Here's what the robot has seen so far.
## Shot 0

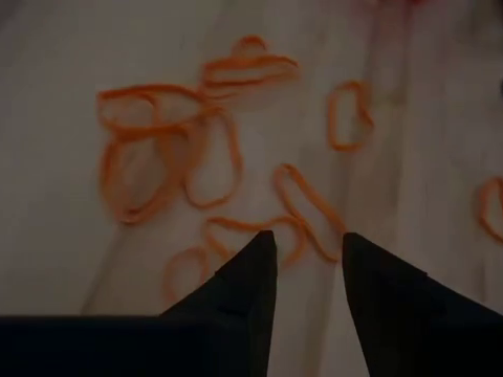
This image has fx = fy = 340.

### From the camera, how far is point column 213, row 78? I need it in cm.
25.4 cm

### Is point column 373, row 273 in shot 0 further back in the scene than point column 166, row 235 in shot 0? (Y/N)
N

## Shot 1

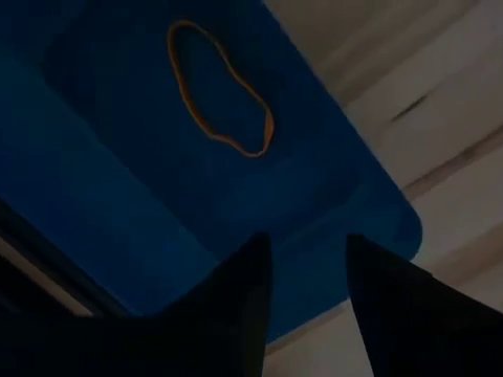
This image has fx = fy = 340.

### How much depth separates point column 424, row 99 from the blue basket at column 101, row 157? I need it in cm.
3.0 cm

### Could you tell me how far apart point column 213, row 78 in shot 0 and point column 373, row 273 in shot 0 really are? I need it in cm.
21.1 cm

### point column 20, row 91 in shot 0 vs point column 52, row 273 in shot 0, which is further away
Point column 20, row 91 in shot 0

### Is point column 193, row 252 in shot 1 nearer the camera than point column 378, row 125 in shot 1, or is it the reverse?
Point column 378, row 125 in shot 1

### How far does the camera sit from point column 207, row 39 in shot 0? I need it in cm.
26.5 cm

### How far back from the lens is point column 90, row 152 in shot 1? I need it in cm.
19.5 cm

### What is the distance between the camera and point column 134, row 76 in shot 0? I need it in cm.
23.6 cm

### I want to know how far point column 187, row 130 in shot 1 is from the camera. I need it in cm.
19.1 cm

